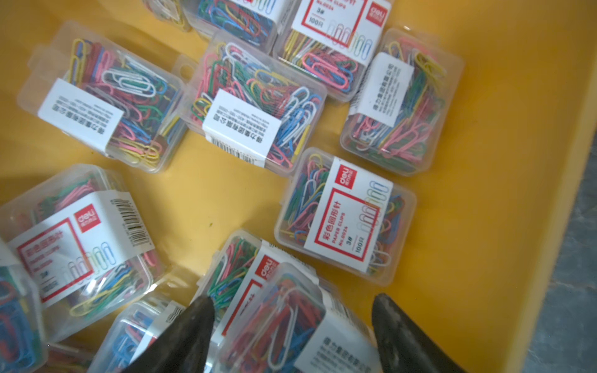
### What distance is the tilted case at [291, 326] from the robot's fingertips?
Roughly 1.4 cm

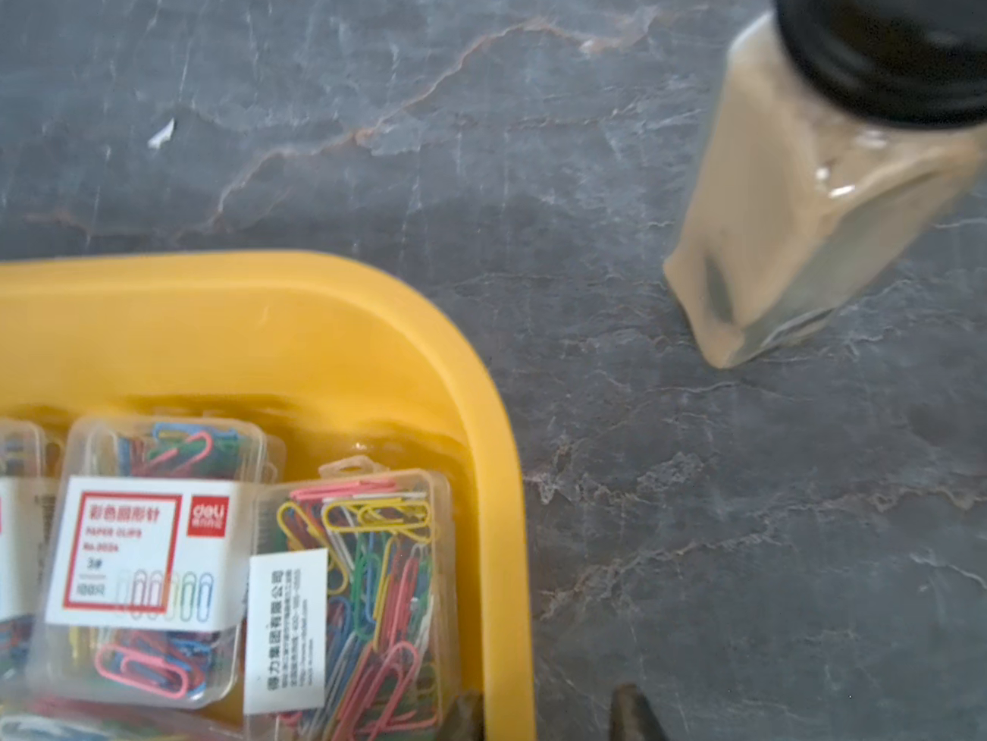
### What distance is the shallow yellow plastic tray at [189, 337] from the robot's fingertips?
Roughly 11.2 cm

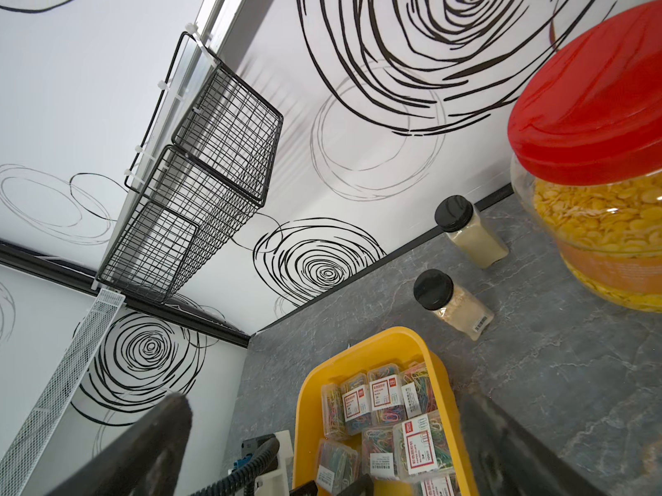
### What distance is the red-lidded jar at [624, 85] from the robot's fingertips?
Roughly 21.9 cm

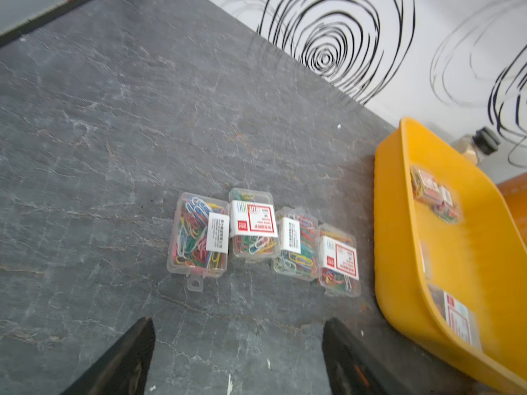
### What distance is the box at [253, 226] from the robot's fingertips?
Roughly 13.2 cm

